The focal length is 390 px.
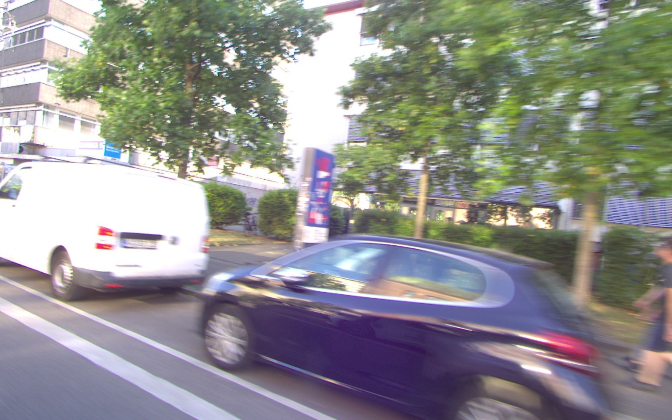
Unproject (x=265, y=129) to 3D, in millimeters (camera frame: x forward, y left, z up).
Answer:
(15308, 2682, 2981)

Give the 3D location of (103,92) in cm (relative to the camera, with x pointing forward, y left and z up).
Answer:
(1245, 717, 349)

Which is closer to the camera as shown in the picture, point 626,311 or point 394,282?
point 394,282

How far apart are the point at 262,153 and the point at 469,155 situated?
6580mm

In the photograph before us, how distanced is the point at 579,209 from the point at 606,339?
15543mm

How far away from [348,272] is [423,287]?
40.5 inches

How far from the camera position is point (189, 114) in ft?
43.9

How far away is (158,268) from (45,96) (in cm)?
3105

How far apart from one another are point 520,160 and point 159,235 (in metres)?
7.12

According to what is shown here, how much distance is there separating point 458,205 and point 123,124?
48.3ft

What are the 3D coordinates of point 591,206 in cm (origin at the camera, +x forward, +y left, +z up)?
(738, -486, 6)

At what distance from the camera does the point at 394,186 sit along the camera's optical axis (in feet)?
43.4

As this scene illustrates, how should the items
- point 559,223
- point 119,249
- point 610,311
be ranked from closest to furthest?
1. point 119,249
2. point 610,311
3. point 559,223

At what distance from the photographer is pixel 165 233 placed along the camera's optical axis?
5.78m

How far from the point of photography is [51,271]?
18.4ft

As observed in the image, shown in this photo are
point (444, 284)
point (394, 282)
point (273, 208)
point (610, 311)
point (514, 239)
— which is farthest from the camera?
point (273, 208)

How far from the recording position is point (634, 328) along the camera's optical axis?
7046mm

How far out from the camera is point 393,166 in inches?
448

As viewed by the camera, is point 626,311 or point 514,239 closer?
point 626,311

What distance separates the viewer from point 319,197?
10.2 m

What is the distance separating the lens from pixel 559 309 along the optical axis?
2.56 metres

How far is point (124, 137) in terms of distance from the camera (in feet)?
35.4

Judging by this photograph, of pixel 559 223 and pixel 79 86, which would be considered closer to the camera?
pixel 79 86
